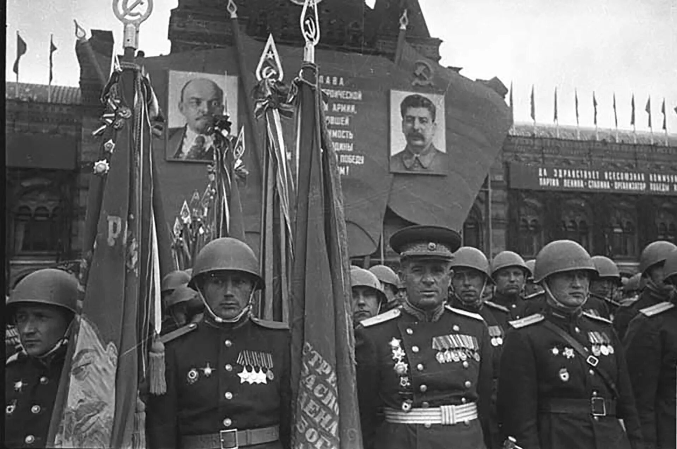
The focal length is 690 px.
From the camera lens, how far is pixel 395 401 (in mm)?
3285

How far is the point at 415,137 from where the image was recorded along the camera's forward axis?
5.44 metres

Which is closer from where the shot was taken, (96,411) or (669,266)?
(96,411)

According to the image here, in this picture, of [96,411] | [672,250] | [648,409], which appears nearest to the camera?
[96,411]

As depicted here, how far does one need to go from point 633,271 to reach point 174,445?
4178 millimetres

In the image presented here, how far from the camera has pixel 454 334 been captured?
135 inches

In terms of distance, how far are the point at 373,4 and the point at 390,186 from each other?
153cm

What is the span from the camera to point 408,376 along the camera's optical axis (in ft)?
10.8

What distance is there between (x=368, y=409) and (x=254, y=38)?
346 cm

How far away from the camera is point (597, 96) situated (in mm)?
5504

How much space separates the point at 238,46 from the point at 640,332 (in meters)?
3.84

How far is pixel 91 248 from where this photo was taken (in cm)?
331

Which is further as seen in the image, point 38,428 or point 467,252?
point 467,252

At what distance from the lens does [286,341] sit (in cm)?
339

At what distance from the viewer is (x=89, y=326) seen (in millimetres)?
3107

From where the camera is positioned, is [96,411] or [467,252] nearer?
[96,411]

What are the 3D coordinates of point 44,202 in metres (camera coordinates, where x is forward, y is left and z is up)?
(4.01, 1.72, 0.13)

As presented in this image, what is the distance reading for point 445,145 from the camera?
5590 millimetres

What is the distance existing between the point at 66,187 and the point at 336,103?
215cm

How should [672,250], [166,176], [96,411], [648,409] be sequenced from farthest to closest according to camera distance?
[166,176] → [672,250] → [648,409] → [96,411]

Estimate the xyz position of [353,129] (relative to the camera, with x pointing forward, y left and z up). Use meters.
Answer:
(5.31, -0.12, 0.73)

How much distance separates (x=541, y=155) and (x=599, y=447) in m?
3.25

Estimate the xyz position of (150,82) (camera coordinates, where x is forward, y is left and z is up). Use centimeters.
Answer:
(434, 119, 90)
